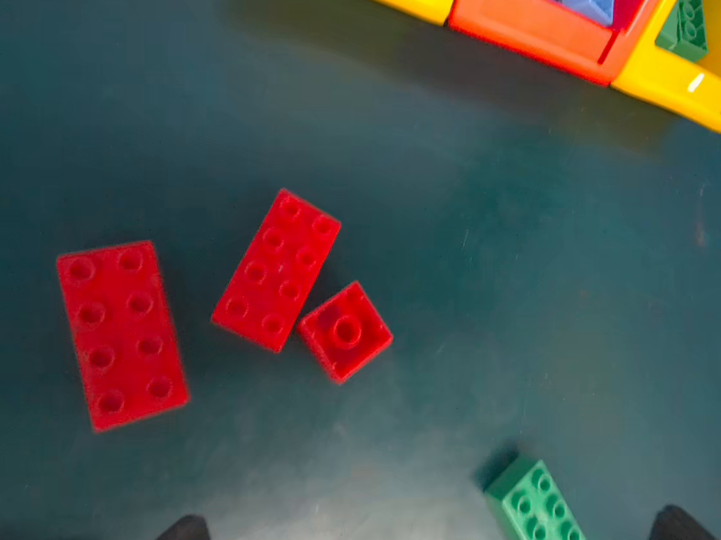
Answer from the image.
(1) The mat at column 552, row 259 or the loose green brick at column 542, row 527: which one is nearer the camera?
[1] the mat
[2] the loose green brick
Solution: 2
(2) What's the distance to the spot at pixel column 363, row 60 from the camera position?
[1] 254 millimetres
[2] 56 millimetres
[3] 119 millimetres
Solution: 1
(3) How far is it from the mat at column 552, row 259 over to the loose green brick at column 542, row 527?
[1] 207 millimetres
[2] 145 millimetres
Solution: 2
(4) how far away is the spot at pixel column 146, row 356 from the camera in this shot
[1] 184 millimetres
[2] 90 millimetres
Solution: 1
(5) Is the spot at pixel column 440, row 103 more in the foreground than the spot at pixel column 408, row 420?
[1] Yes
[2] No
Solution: 2
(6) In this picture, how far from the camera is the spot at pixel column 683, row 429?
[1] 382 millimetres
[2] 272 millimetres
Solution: 2
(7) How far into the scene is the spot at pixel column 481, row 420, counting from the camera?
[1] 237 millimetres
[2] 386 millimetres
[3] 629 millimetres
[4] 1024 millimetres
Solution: 1
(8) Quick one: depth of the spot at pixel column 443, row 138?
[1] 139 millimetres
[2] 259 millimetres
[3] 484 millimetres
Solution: 2
